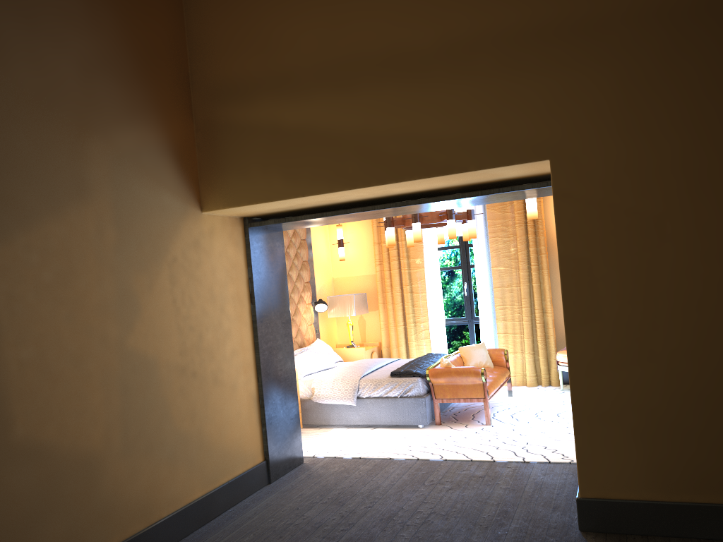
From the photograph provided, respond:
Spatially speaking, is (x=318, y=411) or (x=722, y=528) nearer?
(x=722, y=528)

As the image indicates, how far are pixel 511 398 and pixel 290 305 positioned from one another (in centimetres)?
300

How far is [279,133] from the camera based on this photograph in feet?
14.3

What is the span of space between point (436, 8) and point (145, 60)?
6.40ft

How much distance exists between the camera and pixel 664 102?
346 centimetres

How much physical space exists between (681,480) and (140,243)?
138 inches

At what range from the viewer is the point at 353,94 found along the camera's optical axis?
4.15m

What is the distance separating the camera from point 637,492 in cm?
358

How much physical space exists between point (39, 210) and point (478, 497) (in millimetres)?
3341

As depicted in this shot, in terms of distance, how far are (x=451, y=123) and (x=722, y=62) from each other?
1490mm

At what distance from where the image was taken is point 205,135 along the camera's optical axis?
4.60 m

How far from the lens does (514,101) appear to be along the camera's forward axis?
12.3 feet

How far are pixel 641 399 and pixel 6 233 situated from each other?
3.51 m

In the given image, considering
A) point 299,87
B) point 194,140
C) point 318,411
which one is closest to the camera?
point 299,87

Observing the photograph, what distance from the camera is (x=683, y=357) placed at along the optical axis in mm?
3466

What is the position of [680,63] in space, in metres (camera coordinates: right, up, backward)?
(1.75, 1.21, -3.42)

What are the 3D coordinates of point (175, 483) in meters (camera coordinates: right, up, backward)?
(-1.23, -1.31, -4.12)

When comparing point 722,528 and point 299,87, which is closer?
point 722,528

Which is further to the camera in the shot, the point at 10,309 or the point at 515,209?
the point at 515,209

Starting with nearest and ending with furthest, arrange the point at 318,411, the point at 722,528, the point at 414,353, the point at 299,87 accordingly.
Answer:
the point at 722,528 < the point at 299,87 < the point at 318,411 < the point at 414,353

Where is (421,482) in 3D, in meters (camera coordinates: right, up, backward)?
(0.46, -1.53, -4.84)

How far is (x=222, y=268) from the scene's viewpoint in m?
4.81

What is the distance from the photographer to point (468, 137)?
387 cm
